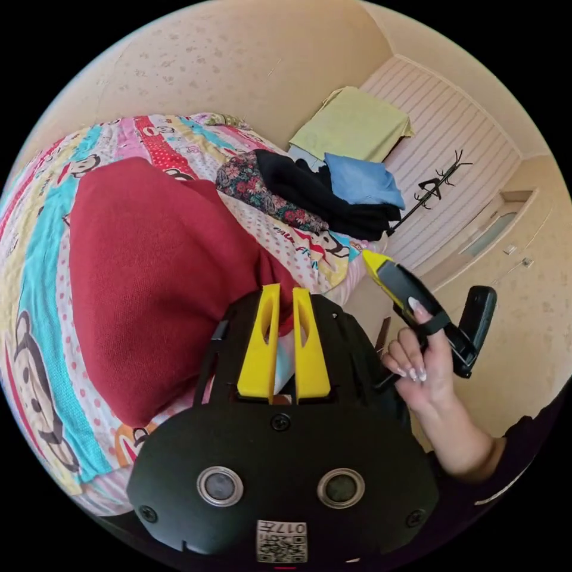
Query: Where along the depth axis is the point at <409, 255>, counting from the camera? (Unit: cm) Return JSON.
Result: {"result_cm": 211.2}
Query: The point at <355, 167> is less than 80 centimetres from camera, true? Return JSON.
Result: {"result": true}
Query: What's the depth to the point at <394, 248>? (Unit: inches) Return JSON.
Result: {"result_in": 85.8}
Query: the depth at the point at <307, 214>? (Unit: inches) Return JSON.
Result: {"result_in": 16.3}
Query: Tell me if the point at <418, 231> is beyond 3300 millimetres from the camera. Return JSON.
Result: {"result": false}
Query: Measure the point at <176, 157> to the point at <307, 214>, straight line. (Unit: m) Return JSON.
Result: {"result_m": 0.450}
